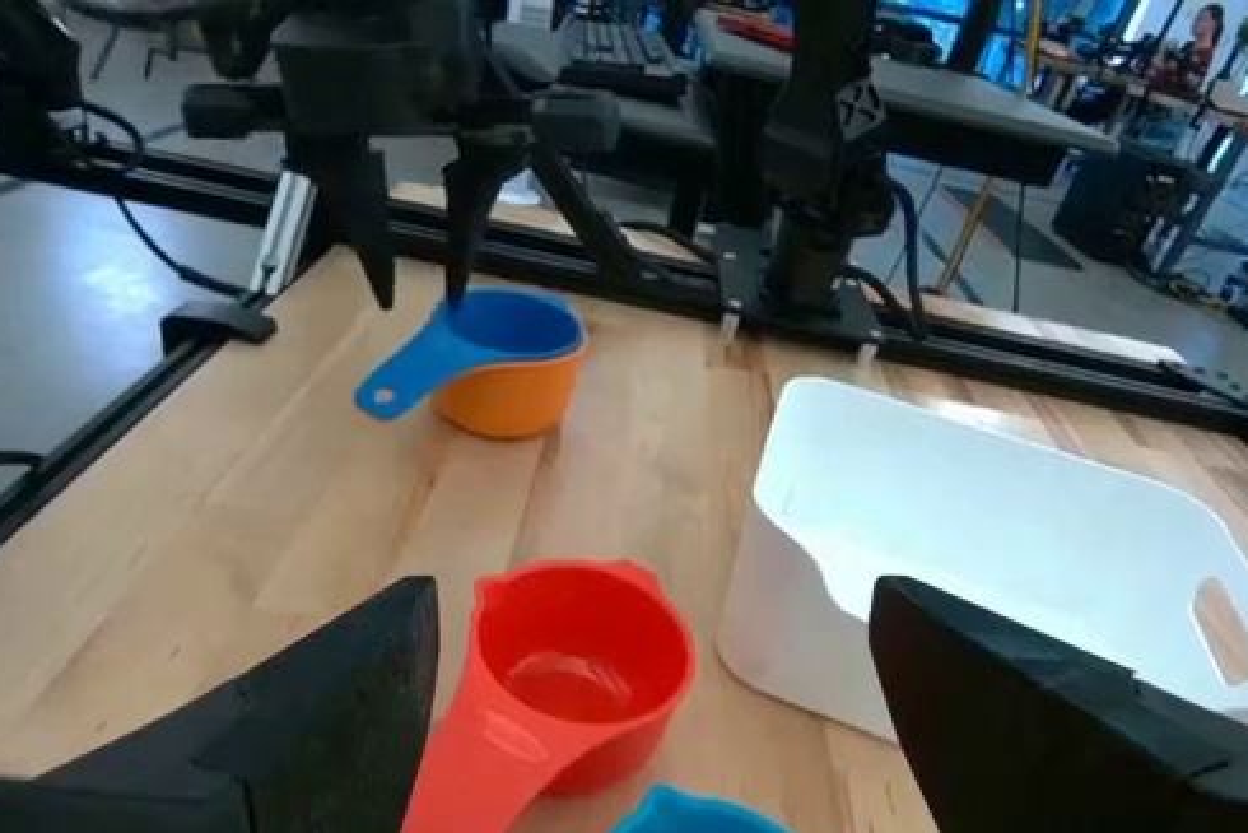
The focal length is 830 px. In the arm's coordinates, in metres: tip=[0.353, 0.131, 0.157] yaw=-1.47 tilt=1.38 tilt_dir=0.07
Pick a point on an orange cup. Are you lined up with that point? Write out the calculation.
Orange cup: at (503, 396)
Going straight down, the gripper lands: below the picture
Gap right in the picture ≈ -0.037 m
Gap up in the picture ≈ 0.304 m
Picture right, in the arm's axes = (cos(yaw), sin(yaw)) = (cos(-1.47), sin(-1.47)) = (0.101, -0.995)
Picture up, in the arm's axes = (-sin(yaw), cos(yaw)) = (0.995, 0.101)
Move = gap right × picture right + gap up × picture up = -0.037 × (0.101, -0.995) + 0.304 × (0.995, 0.101) = (0.299, 0.068) m
Target = tip + move = (0.353, 0.131) + (0.299, 0.068) = (0.652, 0.199) m
Distance to move = √(0.299² + 0.068²) = 0.307 m
Lined up (within 0.02 m)? 0.307 ≥ 0.02, so no
